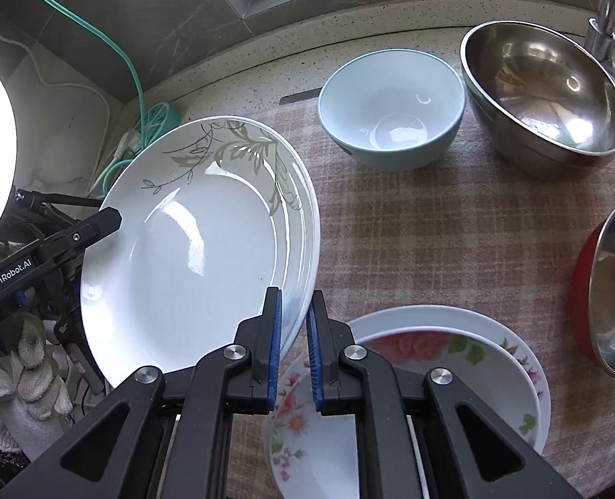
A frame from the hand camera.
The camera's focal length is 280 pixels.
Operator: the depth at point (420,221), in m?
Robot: 0.201 metres
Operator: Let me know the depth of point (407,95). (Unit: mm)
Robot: 195 millimetres
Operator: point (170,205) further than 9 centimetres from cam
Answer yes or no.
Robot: yes
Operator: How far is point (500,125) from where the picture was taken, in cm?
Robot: 13.0 centimetres
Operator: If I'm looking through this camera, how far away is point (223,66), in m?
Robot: 0.377 metres
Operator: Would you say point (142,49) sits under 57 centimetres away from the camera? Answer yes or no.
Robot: yes
